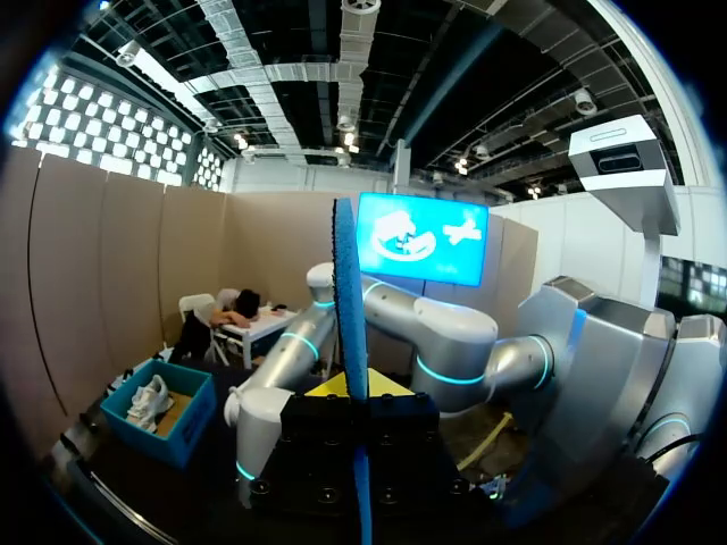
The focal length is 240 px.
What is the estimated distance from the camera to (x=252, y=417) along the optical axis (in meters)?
0.218

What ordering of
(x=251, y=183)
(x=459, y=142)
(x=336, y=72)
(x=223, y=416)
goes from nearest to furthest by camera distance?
(x=223, y=416) < (x=336, y=72) < (x=459, y=142) < (x=251, y=183)

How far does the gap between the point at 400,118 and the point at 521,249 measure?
4.523m

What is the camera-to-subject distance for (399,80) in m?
3.525

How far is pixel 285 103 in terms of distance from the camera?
4114 mm

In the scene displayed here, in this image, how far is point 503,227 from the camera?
2177mm

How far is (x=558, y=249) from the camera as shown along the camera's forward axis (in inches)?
82.93

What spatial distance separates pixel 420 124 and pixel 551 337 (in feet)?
17.521

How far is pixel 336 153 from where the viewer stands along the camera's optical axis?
6432mm

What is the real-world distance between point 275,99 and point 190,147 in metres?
3.422

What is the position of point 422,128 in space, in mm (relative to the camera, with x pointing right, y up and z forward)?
(1371, 3396, 4580)

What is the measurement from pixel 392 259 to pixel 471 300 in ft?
3.195

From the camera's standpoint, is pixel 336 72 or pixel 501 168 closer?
pixel 336 72

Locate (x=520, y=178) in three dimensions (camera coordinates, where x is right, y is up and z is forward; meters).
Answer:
(4.567, 2.855, 5.359)

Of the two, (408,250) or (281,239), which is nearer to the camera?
(408,250)

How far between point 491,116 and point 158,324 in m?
6.377

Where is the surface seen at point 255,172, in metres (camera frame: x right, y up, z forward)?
(-3.528, 3.518, 6.846)

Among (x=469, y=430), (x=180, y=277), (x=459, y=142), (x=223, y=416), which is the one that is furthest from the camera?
(x=459, y=142)

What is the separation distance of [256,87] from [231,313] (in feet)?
13.744

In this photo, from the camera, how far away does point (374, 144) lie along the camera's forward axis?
254.18 inches

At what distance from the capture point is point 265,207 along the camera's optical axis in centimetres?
230.7

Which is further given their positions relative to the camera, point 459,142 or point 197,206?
point 459,142

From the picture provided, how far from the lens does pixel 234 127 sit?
5.098 meters
